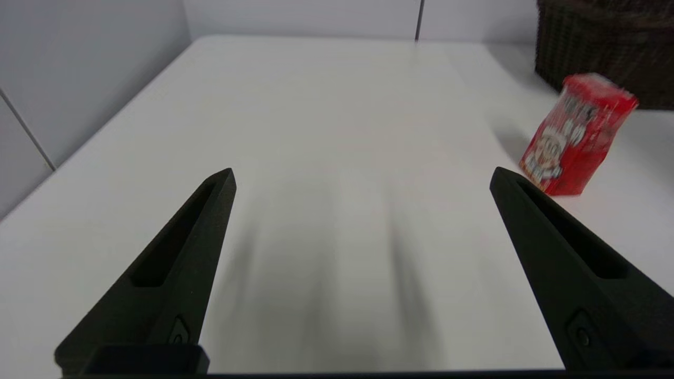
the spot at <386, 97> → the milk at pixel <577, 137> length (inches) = 8.7
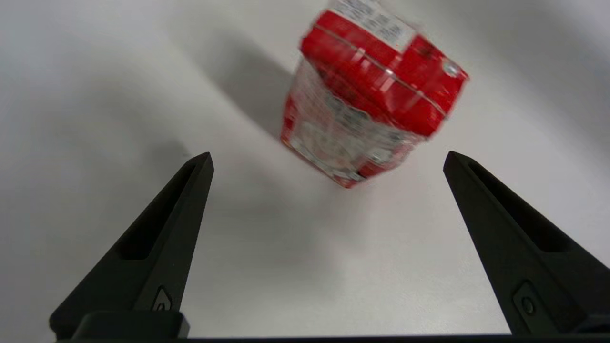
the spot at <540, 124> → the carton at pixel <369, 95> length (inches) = 6.3
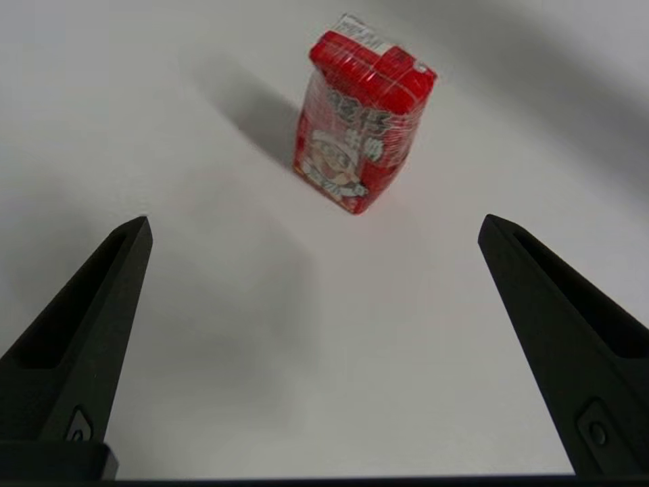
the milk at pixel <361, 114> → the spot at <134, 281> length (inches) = 4.5
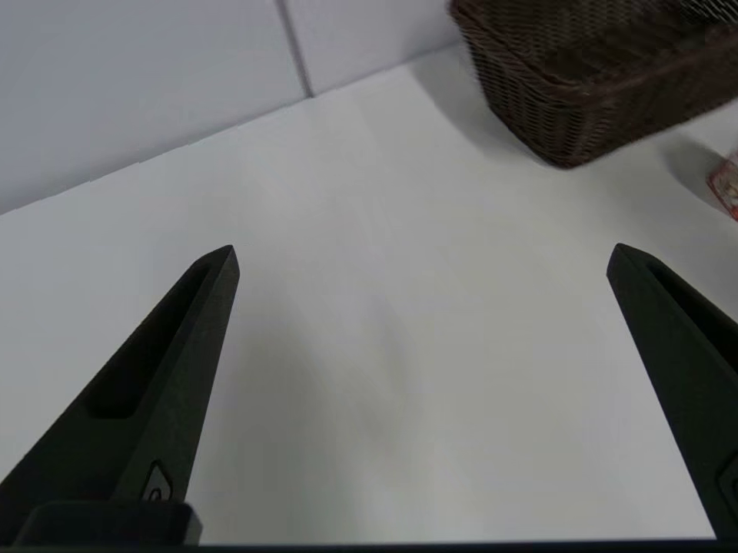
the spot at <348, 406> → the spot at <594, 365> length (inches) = 6.7
